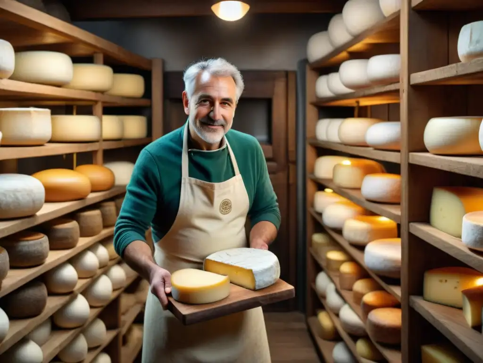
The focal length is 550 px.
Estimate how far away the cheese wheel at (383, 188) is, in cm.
241.4
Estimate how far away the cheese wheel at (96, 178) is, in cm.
302.0
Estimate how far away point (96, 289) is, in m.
2.910
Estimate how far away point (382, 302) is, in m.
2.527
